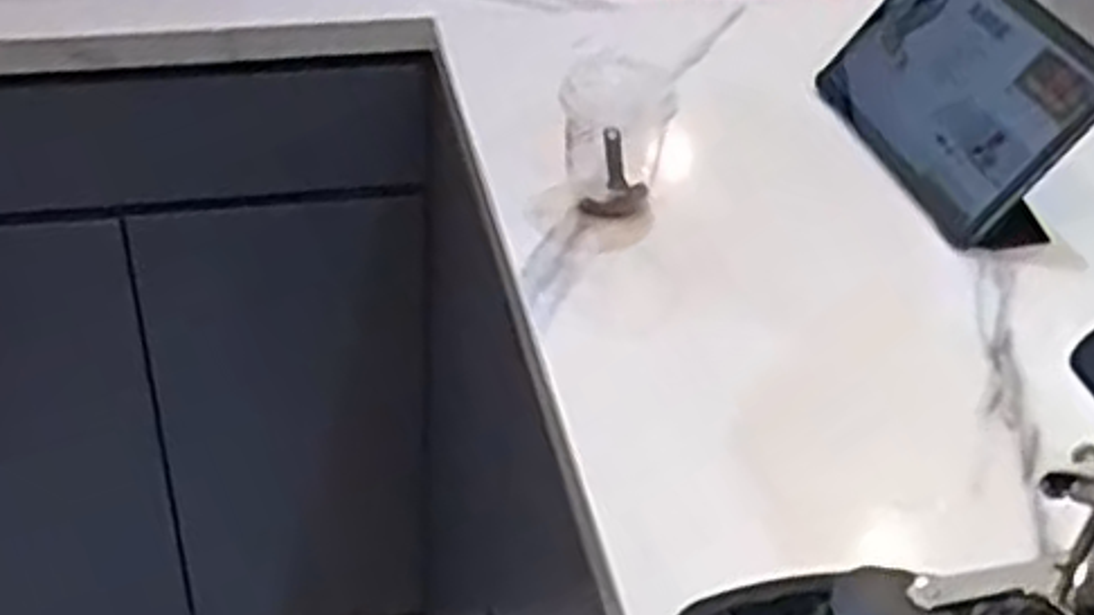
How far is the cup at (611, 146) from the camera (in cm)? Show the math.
Edge pixels: (632, 57), (583, 229)
Physical size ≈ 13.0 cm
Size in pixels = √((632 - 583)² + (229 - 57)²) = 179 px
Focal length ≈ 1270 px
Depth = focal length × physical size / size in pixels = 1270 × 13.0 / 179 = 92.2 cm
